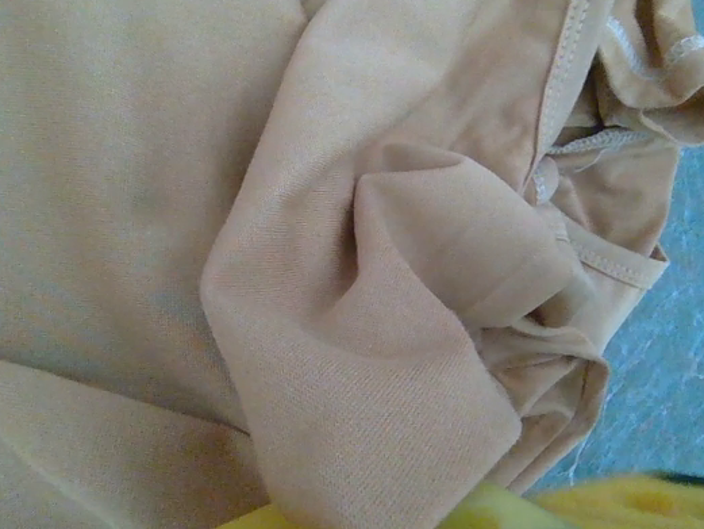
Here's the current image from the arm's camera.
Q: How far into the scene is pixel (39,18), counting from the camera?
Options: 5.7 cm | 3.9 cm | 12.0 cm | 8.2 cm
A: 12.0 cm
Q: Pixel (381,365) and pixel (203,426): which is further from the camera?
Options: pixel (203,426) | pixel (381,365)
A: pixel (203,426)
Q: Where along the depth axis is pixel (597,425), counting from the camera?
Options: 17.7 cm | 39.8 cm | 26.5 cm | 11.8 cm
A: 26.5 cm
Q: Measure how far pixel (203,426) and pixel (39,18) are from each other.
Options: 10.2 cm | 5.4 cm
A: 10.2 cm
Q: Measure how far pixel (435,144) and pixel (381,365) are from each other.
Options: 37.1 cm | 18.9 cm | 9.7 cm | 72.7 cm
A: 9.7 cm
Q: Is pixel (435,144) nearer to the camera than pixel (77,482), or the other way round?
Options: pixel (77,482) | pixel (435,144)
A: pixel (77,482)
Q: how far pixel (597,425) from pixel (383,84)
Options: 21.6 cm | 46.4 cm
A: 21.6 cm
